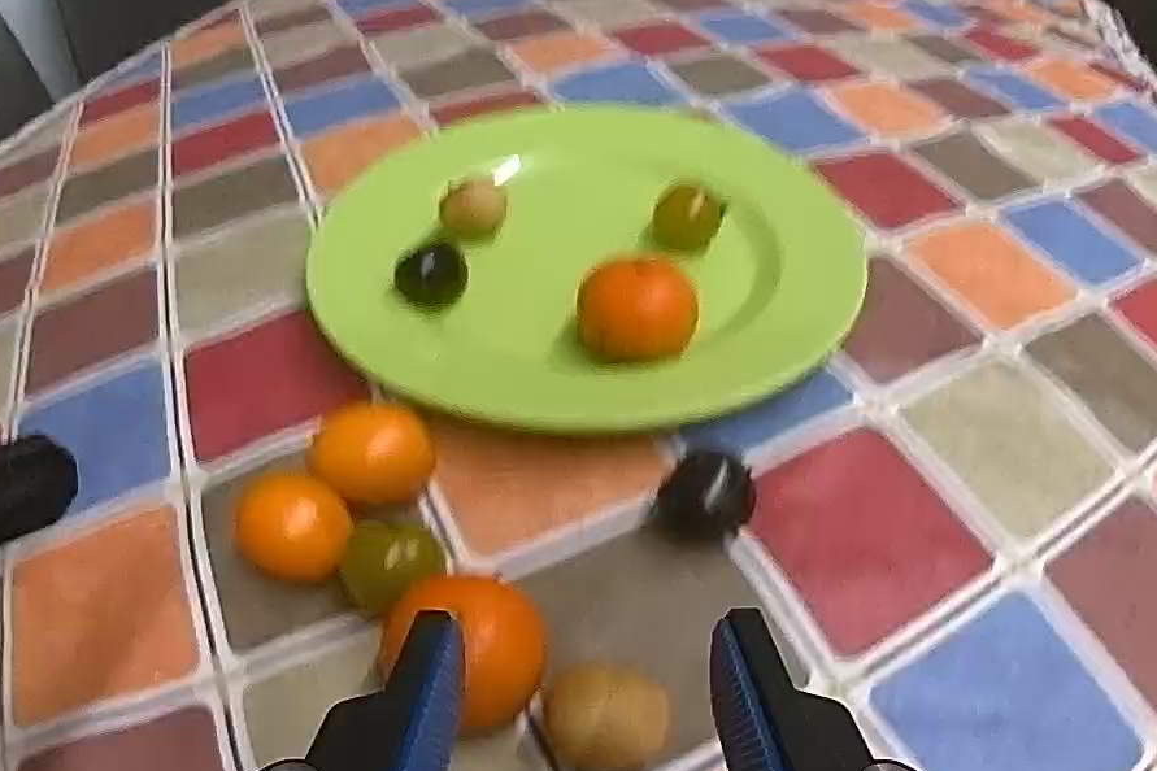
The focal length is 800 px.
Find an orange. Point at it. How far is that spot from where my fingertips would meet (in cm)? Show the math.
Where the fingertips would meet: at (594, 636), depth ≈ 12.9 cm
Orange: at (369, 449), depth ≈ 22.1 cm
Forward = object depth − fingertip depth = 22.1 − 12.9 = 9.2 cm
Right of the fingertips ≈ -6.3 cm
Down from the fingertips ≈ -2.7 cm
Distance = √(forward² + right² + down²) = √(9.2² + (-6.3)² + (-2.7)²) = 11.5 cm
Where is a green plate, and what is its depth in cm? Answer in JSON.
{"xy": [586, 174], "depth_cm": 36.3}
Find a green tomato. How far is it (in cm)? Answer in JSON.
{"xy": [383, 554], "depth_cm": 20.0}
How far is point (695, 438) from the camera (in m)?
0.257
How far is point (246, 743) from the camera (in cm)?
18.3
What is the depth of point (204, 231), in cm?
35.1
